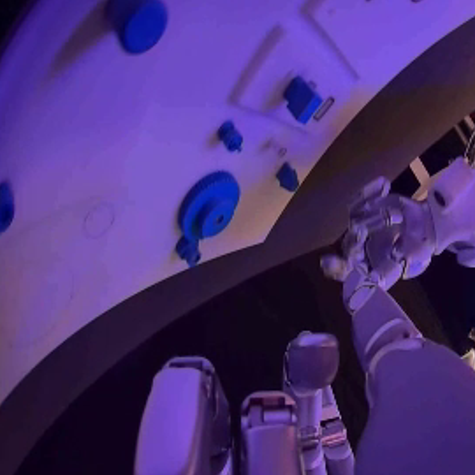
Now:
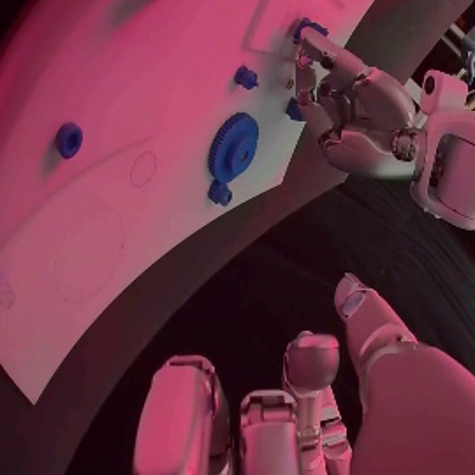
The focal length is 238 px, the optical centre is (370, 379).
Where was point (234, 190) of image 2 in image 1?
[205, 251]
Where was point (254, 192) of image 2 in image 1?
[230, 249]
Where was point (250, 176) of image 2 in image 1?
[225, 238]
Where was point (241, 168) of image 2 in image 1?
[215, 230]
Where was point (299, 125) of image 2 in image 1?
[288, 194]
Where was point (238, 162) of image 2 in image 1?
[211, 224]
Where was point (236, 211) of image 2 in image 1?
[209, 263]
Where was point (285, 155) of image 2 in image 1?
[270, 216]
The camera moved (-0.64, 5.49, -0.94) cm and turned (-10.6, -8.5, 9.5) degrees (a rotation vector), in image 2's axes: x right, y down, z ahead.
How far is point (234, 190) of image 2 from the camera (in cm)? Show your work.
Match in image 1: (205, 251)
Lens distortion: too large to triangulate
Estimated depth ~ 23.4 cm
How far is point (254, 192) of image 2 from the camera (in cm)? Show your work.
Match in image 1: (230, 249)
Lens distortion: too large to triangulate
Estimated depth ~ 27.6 cm
